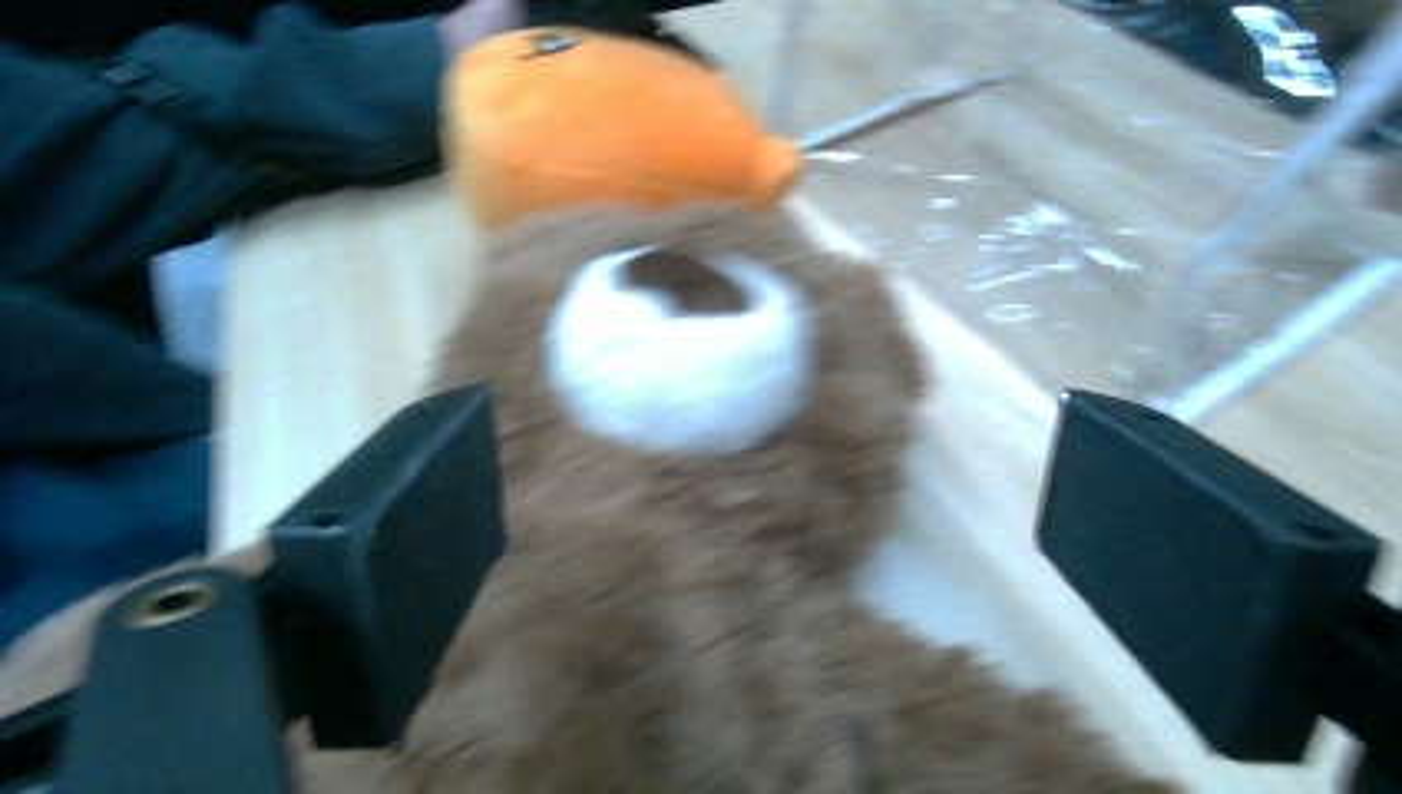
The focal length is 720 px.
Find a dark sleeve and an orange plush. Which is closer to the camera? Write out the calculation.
Dark sleeve: pixel (150, 200), depth ≈ 34.5 cm
Orange plush: pixel (603, 114), depth ≈ 26.7 cm
Depths: 26.7 < 34.5
Closer: orange plush
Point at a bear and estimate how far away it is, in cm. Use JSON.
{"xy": [662, 660], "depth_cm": 13.6}
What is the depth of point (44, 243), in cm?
32.3
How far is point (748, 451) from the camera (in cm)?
17.1
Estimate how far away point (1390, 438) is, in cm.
27.4
